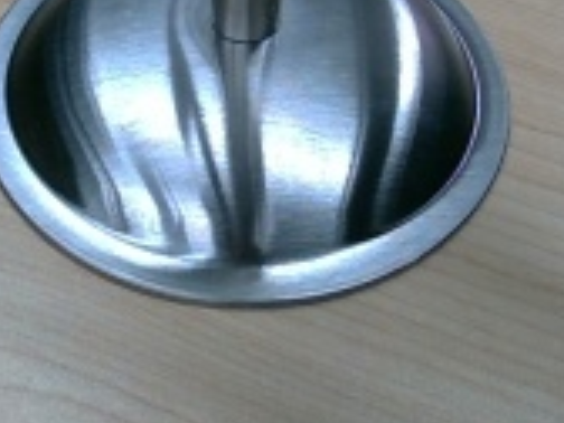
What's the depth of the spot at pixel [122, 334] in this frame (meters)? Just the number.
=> 0.159
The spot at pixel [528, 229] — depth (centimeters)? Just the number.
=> 18.4
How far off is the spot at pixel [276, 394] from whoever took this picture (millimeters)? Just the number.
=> 155
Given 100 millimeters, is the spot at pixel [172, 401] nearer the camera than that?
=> no
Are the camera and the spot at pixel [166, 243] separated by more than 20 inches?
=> no
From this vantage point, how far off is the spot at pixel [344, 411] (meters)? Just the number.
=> 0.155
